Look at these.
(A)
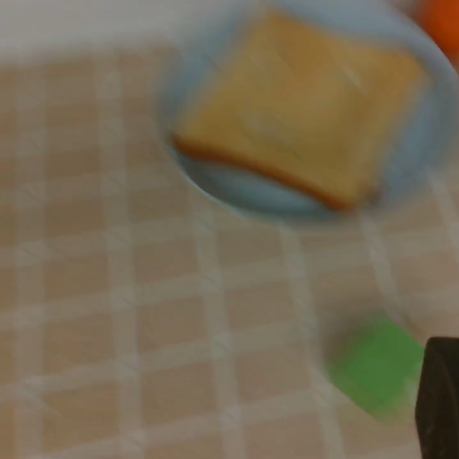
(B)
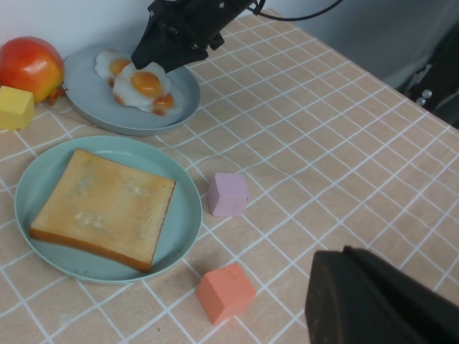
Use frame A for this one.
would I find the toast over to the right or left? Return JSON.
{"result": "right"}
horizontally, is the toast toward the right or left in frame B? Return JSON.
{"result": "left"}
